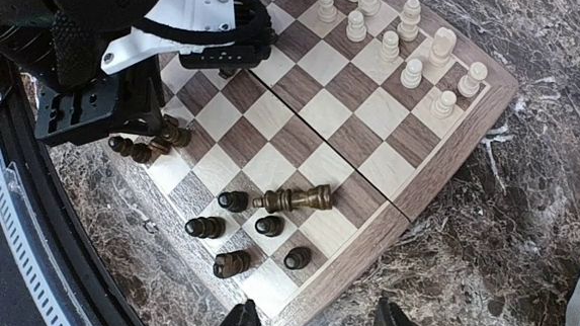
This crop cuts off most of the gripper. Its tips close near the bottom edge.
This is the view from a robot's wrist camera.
Would the gripper have to move left or right to meet the board located at (354, 87)?

Right

Quick check: fingertips to the board located at (354, 87), along the approach axis, how far (centimetres)?

19.0cm

For the gripper to line up with the board located at (354, 87), what vertical move in the gripper's frame is needed (centimetres)?

1.4cm up

